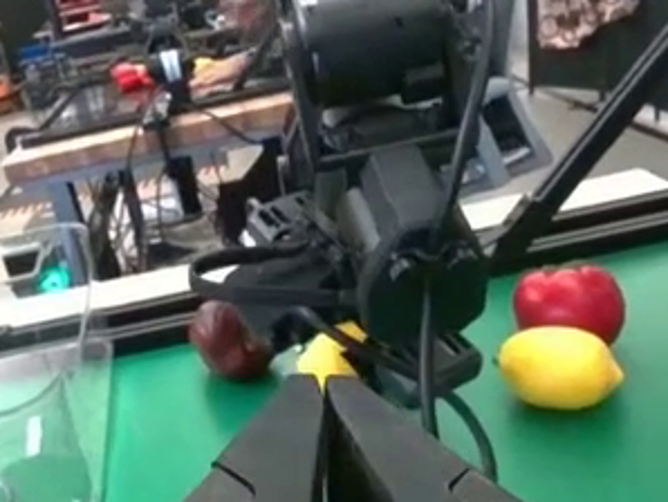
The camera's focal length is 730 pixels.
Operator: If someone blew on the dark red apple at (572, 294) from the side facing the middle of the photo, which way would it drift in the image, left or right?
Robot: right
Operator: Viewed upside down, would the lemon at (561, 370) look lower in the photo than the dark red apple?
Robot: no
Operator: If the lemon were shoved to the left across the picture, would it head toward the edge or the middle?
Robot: the middle
